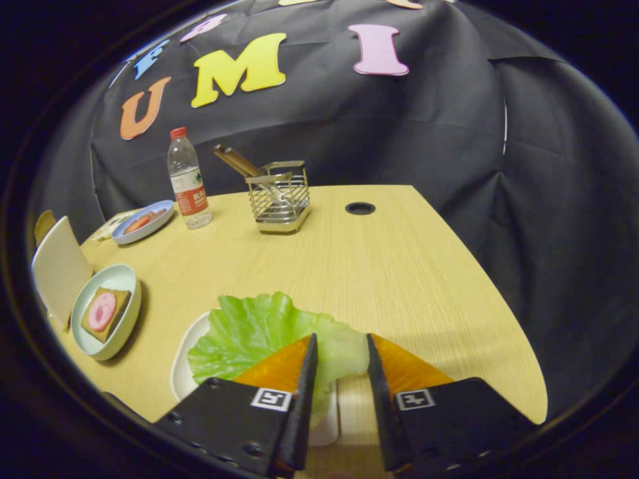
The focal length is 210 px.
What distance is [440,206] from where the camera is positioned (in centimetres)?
65.1

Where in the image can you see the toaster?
[58,269]

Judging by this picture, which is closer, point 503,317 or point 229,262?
point 503,317

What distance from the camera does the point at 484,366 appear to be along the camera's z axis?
0.108 m

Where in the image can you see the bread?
(105,313)

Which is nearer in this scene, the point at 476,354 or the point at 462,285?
the point at 476,354

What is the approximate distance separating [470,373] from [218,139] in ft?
2.774

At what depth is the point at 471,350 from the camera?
0.129m

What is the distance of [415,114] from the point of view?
0.502 m

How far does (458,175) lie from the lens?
57.2 centimetres

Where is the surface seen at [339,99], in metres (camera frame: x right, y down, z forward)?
(0.041, -0.480, 0.505)

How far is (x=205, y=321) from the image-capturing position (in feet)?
0.586

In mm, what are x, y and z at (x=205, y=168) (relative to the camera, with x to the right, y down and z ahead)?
(-413, -285, 642)

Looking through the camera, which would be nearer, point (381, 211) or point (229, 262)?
point (229, 262)

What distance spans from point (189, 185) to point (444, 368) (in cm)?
48.4

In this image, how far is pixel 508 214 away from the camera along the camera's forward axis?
0.478 metres

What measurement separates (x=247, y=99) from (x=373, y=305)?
2.416 feet

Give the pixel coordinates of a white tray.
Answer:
[183, 372]

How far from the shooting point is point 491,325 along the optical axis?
14.4 cm

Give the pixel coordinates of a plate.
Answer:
(126, 283)

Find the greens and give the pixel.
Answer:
(259, 332)

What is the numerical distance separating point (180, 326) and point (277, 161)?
23.42 inches
